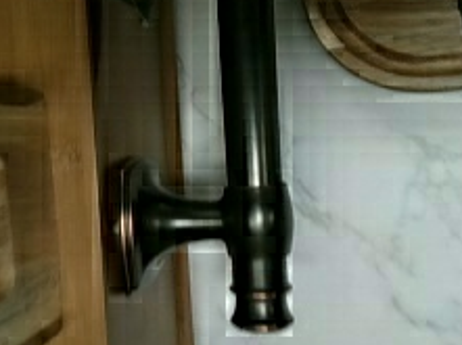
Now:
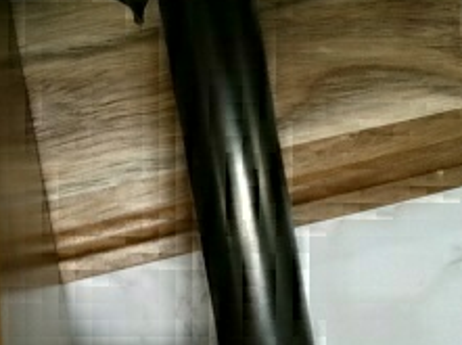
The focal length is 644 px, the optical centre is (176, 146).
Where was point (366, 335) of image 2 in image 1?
out of view
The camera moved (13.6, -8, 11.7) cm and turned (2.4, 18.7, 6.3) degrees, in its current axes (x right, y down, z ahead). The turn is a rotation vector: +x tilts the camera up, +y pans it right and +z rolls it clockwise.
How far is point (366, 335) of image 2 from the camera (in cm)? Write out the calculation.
In image 1: out of view, so can't triangulate
Depth ≈ 22.9 cm
